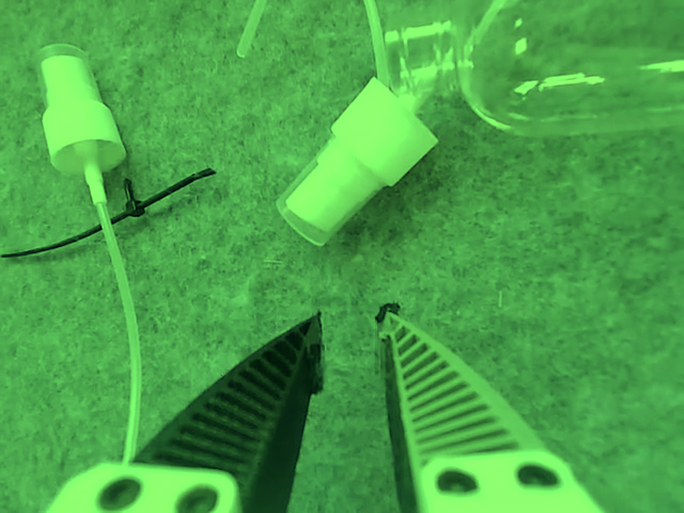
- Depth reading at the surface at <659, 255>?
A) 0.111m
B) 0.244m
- A
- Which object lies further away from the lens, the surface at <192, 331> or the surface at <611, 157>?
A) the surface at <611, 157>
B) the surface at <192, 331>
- B
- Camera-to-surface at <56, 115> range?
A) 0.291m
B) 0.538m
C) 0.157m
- C
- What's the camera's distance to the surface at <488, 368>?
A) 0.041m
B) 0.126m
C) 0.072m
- B
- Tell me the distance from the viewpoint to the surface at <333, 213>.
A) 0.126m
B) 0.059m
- A
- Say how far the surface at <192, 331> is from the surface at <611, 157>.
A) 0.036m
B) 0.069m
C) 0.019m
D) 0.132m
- D
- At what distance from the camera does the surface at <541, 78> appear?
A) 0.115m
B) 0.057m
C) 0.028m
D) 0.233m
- A
